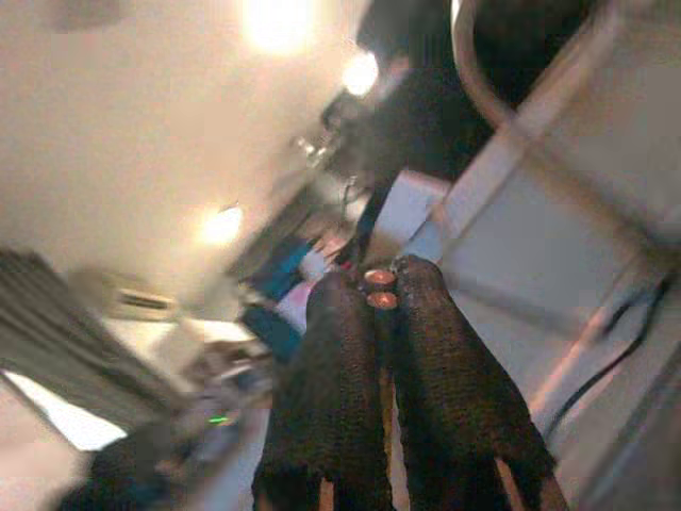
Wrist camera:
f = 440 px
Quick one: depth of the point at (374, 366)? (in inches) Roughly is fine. 3 inches.
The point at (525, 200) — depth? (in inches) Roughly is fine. 18 inches.
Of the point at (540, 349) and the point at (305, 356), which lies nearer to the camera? The point at (305, 356).
